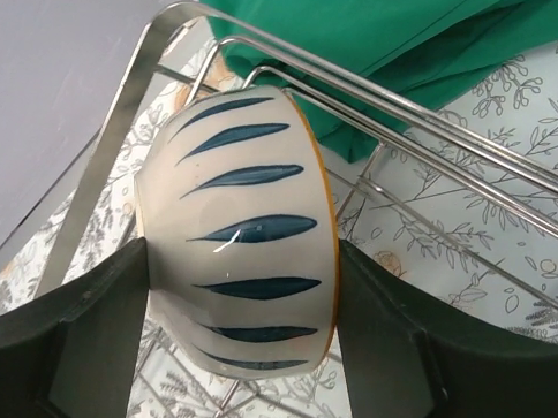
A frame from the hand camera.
How wide is the white bowl, so I know how far to open the claw (cm)? Round it. Say it as you would aloud.
five centimetres
Actual length of the white bowl, please. Give it in cm. Round it. Say it as you would aloud.
nine centimetres
What is the direct line distance between the dish rack seen at (174, 17) and the green cloth seen at (419, 2) (cm)? Round it. Say it as you would aloud.
nine centimetres
Which is the more distant of the dish rack and the white bowl?
the dish rack
